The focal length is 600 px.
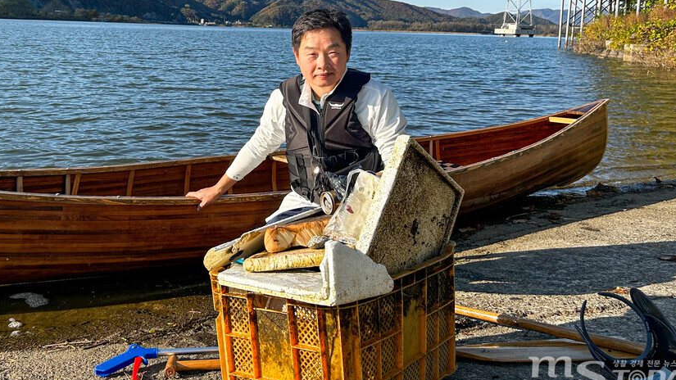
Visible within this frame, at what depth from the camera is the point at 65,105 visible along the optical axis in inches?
737

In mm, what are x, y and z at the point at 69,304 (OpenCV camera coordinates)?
(-2421, 1029, 5387)

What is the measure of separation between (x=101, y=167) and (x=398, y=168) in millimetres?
4911

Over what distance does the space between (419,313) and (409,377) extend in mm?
343

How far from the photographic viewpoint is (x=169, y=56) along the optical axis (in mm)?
43767

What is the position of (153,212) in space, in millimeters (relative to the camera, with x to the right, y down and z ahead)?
(-1690, 206, 5490)

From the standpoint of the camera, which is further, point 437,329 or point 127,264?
point 127,264

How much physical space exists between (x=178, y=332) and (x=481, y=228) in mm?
4305

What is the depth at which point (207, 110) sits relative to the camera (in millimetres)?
19216

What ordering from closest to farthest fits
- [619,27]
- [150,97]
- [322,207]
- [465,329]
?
[322,207], [465,329], [150,97], [619,27]

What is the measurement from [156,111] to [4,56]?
20989 millimetres

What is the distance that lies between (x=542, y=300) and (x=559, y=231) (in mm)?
2435

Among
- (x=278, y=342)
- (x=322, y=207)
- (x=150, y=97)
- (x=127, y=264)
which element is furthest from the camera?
(x=150, y=97)

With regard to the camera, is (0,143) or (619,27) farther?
(619,27)

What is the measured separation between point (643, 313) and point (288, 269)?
2.09 metres

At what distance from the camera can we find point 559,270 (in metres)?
5.57

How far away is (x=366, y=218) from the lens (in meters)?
2.74

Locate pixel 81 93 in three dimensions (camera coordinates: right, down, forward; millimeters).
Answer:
(-9199, -3453, 21346)

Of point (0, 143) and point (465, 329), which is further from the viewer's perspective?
point (0, 143)

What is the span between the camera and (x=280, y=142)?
4231mm

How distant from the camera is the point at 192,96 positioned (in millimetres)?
22368

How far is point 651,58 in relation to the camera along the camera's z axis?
31132 mm

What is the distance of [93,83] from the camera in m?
24.0
